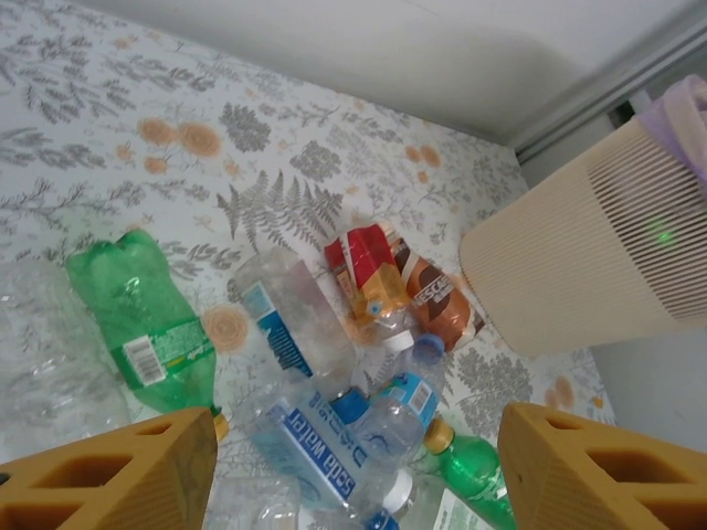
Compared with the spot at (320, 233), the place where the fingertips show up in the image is lower.
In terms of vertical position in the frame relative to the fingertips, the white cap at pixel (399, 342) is further up.
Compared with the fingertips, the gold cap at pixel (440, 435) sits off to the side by 0.08 meters to the right.
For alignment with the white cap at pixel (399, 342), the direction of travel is right.
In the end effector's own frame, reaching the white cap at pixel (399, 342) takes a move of 0.04 meters to the right, 0.18 meters down and 0.29 meters forward.
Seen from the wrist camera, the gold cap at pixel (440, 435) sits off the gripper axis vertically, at 0.25 meters down.
